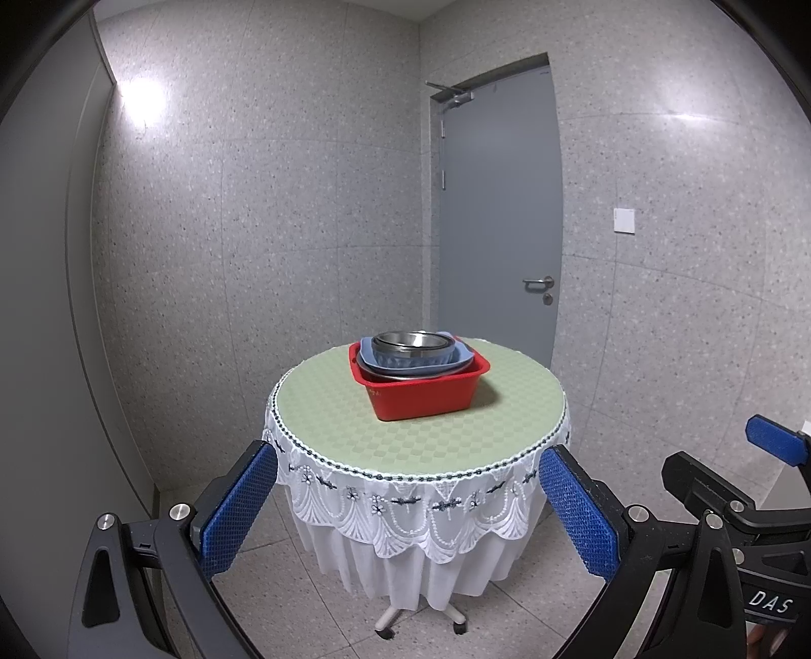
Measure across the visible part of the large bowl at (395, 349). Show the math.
Actual span ≈ 13.1 cm
Opposite edges: (372, 349), (453, 349)
Span in pixels = 453 - 372 = 81 px
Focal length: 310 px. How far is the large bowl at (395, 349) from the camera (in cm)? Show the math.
Distance = focal length * actual span / span in pixels = 310 * 13.1 / 81 = 50.1 cm
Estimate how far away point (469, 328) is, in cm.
175.2
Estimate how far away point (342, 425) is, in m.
0.483
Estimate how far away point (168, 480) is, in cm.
129.0
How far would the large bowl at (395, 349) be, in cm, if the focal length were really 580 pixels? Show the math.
Distance = focal length * actual span / span in pixels = 580 * 13.1 / 81 = 93.8 cm
